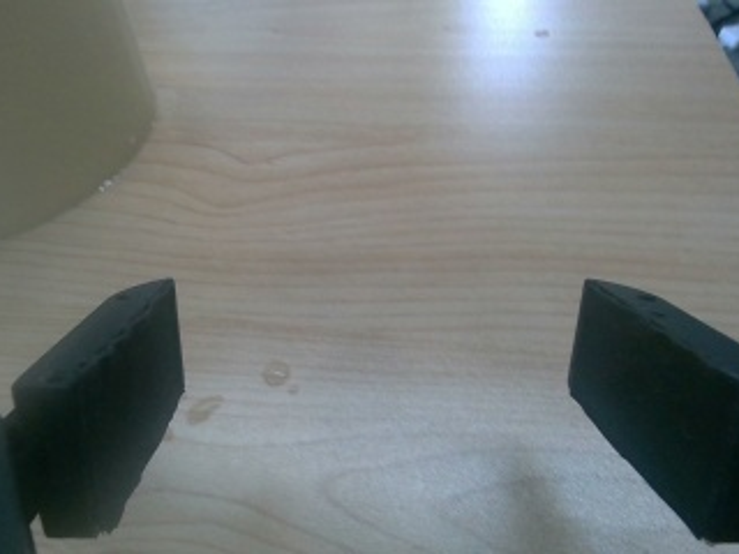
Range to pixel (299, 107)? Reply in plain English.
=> Its depth is about 22.0 cm.
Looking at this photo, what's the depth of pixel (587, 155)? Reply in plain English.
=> It's 18.9 cm away.
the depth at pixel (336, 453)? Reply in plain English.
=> Roughly 12.6 cm.
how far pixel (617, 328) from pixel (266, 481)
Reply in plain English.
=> ~8.7 cm
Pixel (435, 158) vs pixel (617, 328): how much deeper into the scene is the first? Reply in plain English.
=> Looks like 10.6 cm.
